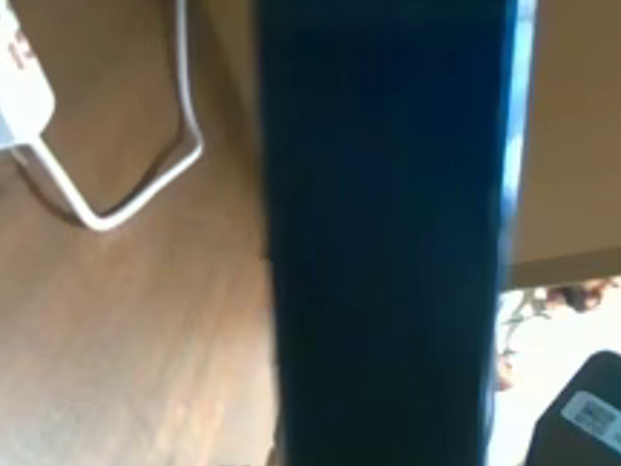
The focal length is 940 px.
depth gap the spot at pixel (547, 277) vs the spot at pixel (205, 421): 254 mm
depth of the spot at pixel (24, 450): 556 mm
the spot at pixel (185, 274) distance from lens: 788 mm
